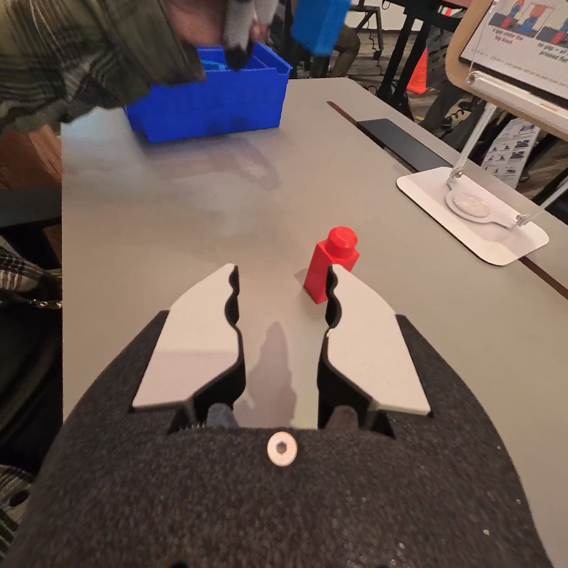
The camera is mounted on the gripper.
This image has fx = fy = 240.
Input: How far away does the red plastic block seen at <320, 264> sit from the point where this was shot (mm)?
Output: 242mm
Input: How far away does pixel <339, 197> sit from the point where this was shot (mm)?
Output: 402mm
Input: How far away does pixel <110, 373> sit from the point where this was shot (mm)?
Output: 68mm
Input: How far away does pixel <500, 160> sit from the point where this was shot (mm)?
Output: 1357mm
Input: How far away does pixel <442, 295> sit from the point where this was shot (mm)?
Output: 308mm
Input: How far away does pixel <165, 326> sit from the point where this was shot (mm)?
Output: 84mm
